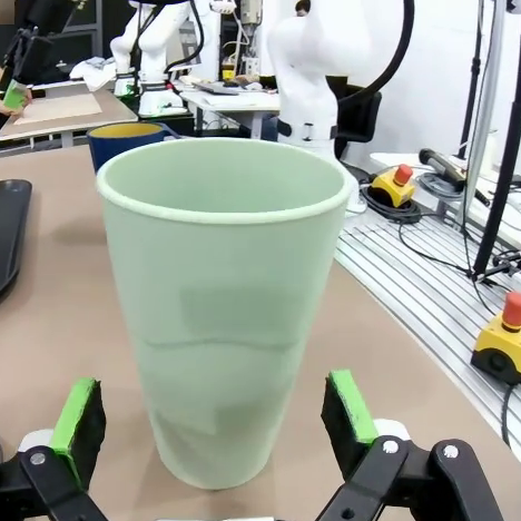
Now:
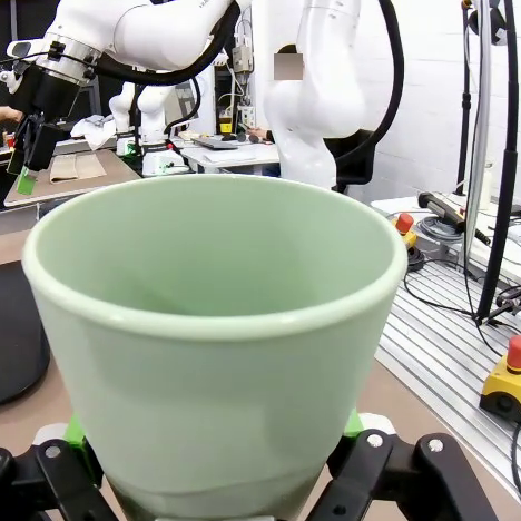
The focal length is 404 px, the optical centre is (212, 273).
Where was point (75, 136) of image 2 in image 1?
[74, 77]
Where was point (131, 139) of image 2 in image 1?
[131, 80]
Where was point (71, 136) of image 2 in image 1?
[70, 77]
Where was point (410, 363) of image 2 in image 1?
[401, 311]
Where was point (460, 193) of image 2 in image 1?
[462, 155]
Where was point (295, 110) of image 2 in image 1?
[298, 46]
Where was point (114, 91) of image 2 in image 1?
[116, 34]
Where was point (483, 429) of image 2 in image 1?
[473, 386]
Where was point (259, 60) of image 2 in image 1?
[268, 13]
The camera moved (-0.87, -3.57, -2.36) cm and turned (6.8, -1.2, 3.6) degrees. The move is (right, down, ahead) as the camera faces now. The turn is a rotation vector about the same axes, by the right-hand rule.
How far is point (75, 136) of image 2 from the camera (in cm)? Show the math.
Match in image 1: (74, 77)
Lens distortion: too large to triangulate
Estimated depth ≈ 376.4 cm
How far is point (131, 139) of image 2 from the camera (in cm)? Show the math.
Match in image 1: (131, 80)
Lens distortion: too large to triangulate
Estimated depth ≈ 244.7 cm
